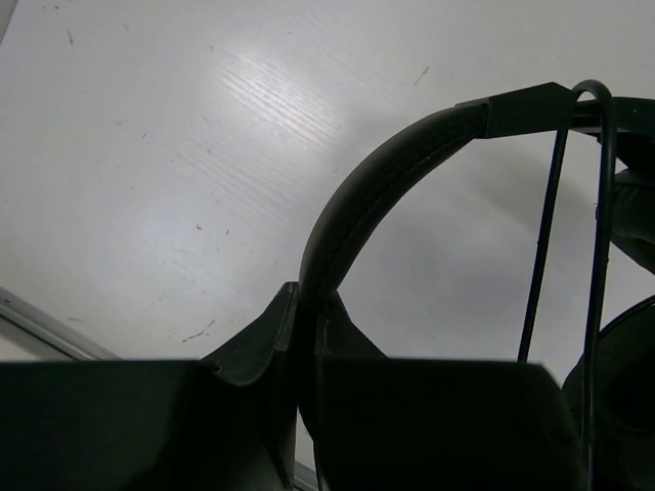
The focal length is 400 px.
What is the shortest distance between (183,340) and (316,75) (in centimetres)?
27.2

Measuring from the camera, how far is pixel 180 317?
383 mm

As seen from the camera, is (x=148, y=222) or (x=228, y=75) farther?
(x=148, y=222)

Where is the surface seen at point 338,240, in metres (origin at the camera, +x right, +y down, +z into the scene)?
(0.003, -0.002, 0.111)

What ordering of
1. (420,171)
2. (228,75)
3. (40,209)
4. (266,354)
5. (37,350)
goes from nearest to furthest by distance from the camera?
(266,354), (420,171), (228,75), (40,209), (37,350)

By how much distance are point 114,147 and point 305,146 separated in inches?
6.53

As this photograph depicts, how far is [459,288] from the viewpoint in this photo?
1.199ft

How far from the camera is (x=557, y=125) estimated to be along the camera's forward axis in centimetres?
10.6

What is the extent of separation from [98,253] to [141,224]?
2.04 inches

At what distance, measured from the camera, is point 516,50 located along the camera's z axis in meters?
0.315

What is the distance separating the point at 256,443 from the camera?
5.8 cm

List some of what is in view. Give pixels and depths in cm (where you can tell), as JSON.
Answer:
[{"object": "thin cable", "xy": [539, 268]}, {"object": "dark earcup", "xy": [626, 368], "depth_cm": 16.0}]

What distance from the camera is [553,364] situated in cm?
38.1

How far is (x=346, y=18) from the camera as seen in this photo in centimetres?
31.4

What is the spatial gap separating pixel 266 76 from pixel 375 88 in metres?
0.089

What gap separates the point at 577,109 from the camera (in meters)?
0.107

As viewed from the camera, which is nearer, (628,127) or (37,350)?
(628,127)

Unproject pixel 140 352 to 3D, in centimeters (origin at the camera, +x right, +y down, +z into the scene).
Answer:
(-18.4, 10.2, 39.3)
